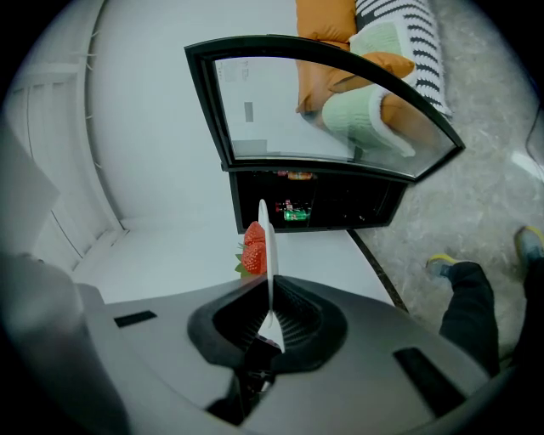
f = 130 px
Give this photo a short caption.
Gripper near an open black cabinet

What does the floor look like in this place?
The floor is grey and looks like smooth, mottled concrete.

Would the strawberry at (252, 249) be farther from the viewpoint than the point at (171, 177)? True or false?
false

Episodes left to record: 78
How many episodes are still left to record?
There are 78 episodes left to record.

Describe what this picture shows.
A gripper holds a thin white plate-like object with a red strawberry beside it, in front of a black cabinet with an open glass door, while cushions and a person's legs are visible on the right.

